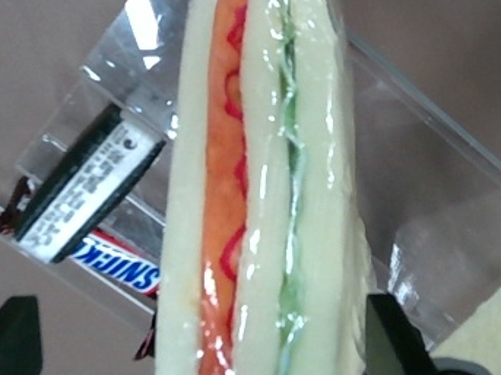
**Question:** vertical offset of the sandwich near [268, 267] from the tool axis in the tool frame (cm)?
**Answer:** Up by 1.1 cm

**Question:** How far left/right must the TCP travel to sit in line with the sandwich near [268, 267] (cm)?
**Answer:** Right by 1.6 cm

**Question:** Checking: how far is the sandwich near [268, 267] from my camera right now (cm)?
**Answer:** About 15.1 cm

